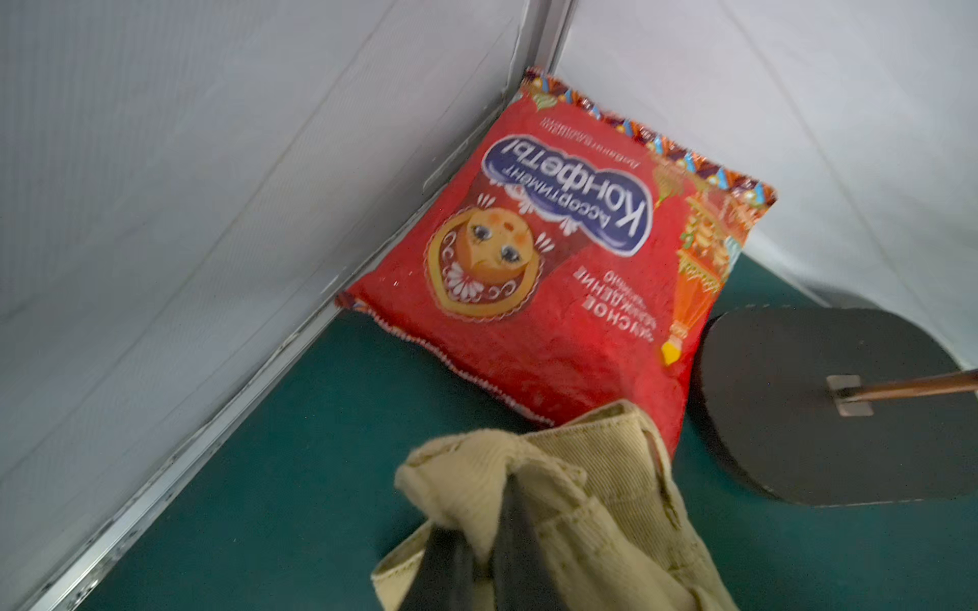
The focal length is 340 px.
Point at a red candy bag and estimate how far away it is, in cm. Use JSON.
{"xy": [555, 278], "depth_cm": 20.2}
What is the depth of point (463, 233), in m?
0.210
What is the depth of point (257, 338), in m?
0.208
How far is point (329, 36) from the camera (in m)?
0.144
